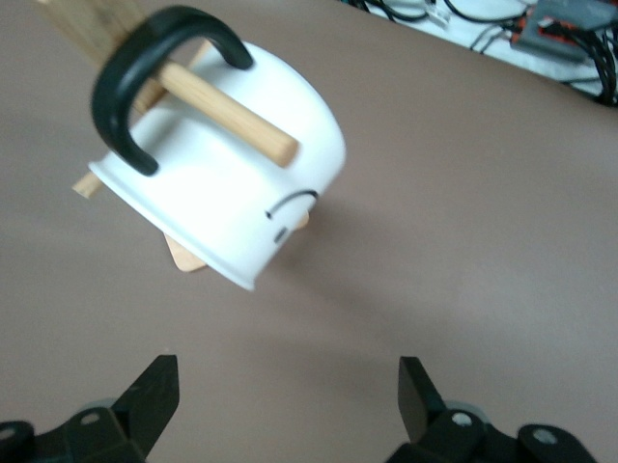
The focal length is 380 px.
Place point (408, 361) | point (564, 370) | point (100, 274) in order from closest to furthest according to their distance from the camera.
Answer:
point (408, 361), point (100, 274), point (564, 370)

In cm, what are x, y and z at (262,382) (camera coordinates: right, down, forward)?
(-5.7, 16.8, 42.8)

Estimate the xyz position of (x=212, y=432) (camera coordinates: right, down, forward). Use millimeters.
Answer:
(-112, 222, 419)

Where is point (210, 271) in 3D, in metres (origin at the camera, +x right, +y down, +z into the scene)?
(-0.116, 0.041, 0.431)

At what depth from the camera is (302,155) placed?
16.2cm

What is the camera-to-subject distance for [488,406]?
44.8 cm

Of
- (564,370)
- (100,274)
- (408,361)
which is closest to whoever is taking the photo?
(408,361)

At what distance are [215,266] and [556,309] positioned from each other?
0.470 meters

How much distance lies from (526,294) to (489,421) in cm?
16.0

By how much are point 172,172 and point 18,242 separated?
1.268 feet

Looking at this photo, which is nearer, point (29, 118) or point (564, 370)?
point (29, 118)

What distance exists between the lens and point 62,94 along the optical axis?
0.430 metres

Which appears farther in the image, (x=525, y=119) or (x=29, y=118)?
(x=525, y=119)

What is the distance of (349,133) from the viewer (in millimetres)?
456

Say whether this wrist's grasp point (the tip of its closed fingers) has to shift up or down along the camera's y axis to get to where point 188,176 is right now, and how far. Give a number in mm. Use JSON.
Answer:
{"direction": "up", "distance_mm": 85}

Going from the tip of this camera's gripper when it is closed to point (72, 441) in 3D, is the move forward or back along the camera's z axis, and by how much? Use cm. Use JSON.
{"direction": "back", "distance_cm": 6.9}

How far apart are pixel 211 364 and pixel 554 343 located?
0.417 meters

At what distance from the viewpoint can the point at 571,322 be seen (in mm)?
465

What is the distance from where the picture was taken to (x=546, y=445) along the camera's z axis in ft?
0.302

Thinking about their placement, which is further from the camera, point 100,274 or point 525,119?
point 525,119

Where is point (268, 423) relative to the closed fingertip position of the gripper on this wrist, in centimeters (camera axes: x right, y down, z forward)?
(-3.9, 15.3, 26.1)

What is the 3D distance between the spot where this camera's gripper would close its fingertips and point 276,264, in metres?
0.277

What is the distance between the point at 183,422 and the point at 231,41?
41.2 centimetres

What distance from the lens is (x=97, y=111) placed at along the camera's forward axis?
12.1cm

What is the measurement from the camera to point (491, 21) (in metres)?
0.482

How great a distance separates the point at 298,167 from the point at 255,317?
0.302 meters

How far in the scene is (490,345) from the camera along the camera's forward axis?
45.4cm
